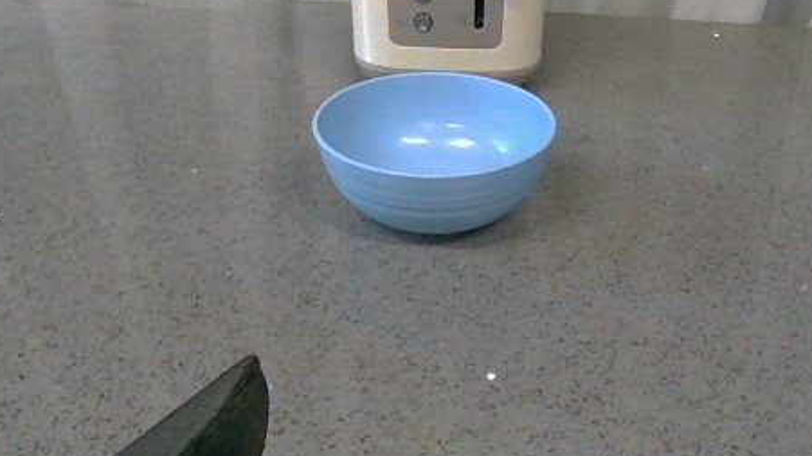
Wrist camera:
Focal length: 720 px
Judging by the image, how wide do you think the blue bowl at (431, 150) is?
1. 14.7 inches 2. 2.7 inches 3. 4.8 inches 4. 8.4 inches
3
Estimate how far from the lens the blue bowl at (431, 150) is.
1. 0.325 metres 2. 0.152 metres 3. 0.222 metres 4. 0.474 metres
4
